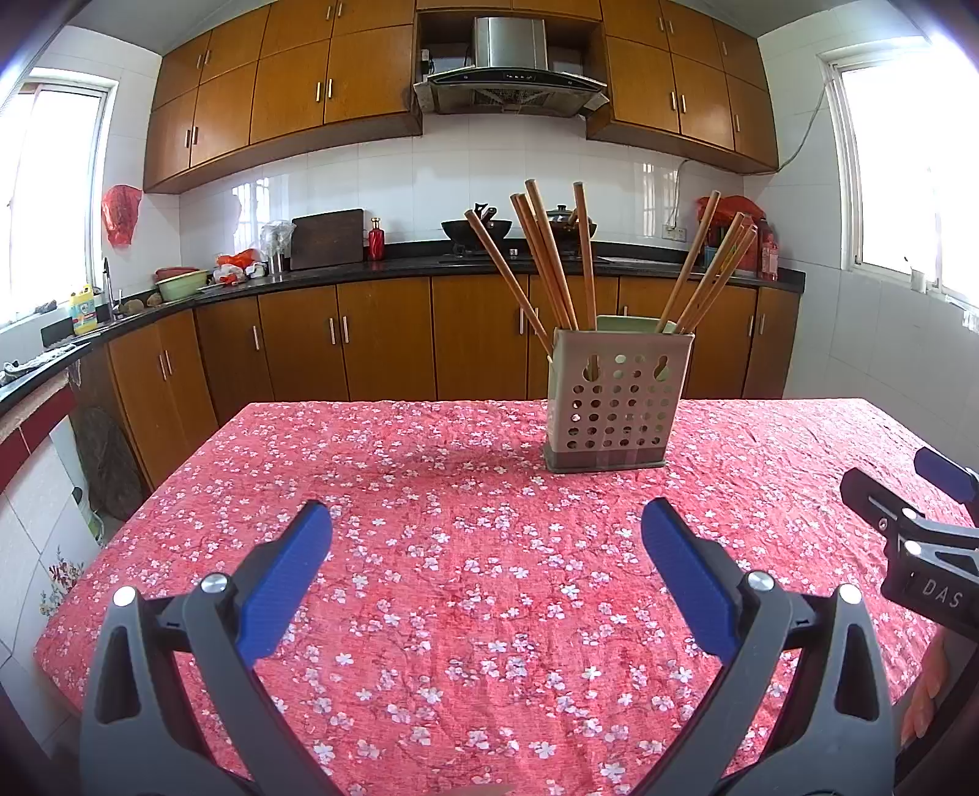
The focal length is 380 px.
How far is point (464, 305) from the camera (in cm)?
137.9
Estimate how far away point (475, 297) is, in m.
1.370
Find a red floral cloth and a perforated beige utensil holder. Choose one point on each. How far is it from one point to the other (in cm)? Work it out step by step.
Red floral cloth: pixel (487, 623), depth ≈ 20.0 cm
Perforated beige utensil holder: pixel (610, 416), depth ≈ 33.2 cm
Offset in the image plane ≈ 16.4 cm
Depth offset = 33.2 - 20.0 = 13.2 cm
Total distance = √(offset in the image plane² + depth offset²) = √(16.4² + 13.2²) = 21.1 cm
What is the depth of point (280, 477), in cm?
33.3
